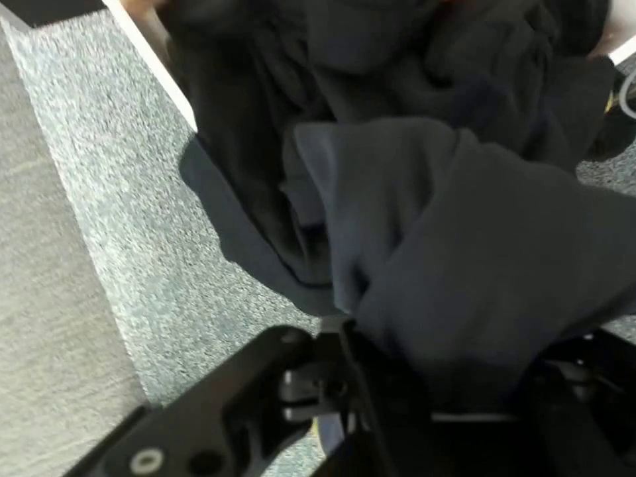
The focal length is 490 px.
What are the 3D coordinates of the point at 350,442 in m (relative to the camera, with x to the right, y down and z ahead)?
(0.006, 0.038, 0.091)

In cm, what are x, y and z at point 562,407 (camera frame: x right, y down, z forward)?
(4.6, 3.2, 9.2)

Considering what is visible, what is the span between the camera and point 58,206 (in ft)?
3.88

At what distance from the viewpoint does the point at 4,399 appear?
119.1 centimetres

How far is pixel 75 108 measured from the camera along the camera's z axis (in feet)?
3.74

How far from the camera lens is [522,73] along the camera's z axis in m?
0.25

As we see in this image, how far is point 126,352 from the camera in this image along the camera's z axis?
1.17m

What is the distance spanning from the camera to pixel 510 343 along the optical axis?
0.314 ft

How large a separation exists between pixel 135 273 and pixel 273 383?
3.692 ft

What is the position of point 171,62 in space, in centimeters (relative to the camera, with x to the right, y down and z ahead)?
(-8.0, -9.6, 26.3)

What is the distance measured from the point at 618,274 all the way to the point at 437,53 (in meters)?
0.18

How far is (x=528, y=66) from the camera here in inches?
9.90

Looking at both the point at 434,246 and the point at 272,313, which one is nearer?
the point at 434,246

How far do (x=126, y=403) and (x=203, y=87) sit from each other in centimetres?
111.6

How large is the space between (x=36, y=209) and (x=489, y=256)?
1.31m

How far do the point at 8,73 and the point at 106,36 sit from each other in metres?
0.27

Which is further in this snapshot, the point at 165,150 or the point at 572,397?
the point at 165,150

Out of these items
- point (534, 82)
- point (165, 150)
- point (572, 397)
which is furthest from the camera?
point (165, 150)

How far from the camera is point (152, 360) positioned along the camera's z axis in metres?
1.16

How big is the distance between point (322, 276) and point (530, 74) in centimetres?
14.8

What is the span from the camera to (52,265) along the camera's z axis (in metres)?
1.18

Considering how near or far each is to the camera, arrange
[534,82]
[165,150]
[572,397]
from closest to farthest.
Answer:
[572,397]
[534,82]
[165,150]

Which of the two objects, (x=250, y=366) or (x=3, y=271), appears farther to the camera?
(x=3, y=271)
